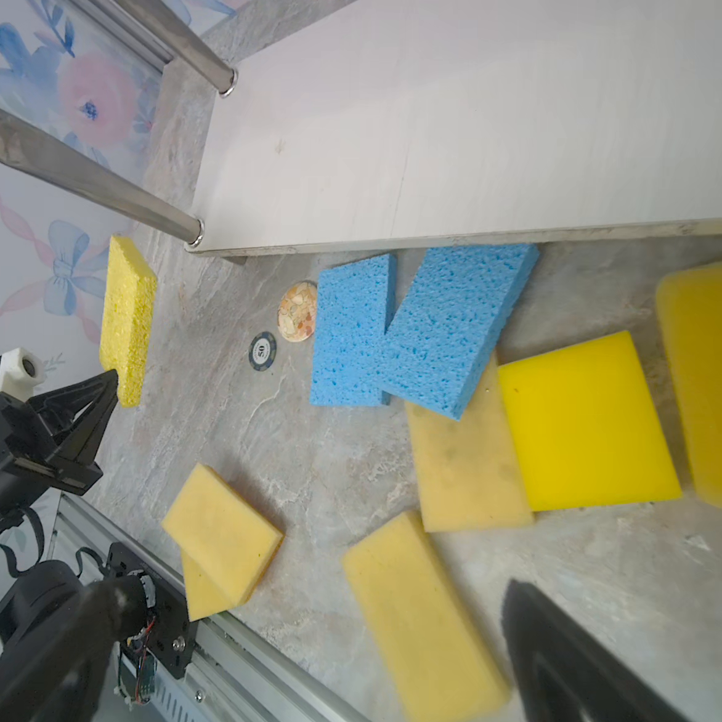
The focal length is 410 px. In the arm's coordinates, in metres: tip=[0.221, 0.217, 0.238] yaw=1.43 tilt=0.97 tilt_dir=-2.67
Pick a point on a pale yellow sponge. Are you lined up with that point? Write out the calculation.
Pale yellow sponge: at (465, 455)
Going straight down, the gripper lands at: (532, 531)
Error right in the image ≈ -0.030 m
Error up in the image ≈ 0.045 m
Image right, in the arm's axes = (cos(yaw), sin(yaw)) = (cos(1.43), sin(1.43)) = (0.140, 0.990)
Image up, in the arm's axes = (-sin(yaw), cos(yaw)) = (-0.990, 0.140)
Move = error right × image right + error up × image up = -0.030 × (0.140, 0.990) + 0.045 × (-0.990, 0.140) = (-0.049, -0.023) m
Target = tip + move = (0.221, 0.217) + (-0.049, -0.023) = (0.172, 0.194) m
Distance to move = √((-0.049)² + (-0.023)²) = 0.054 m
Lined up (within 0.02 m)? 0.054 ≥ 0.02, so no
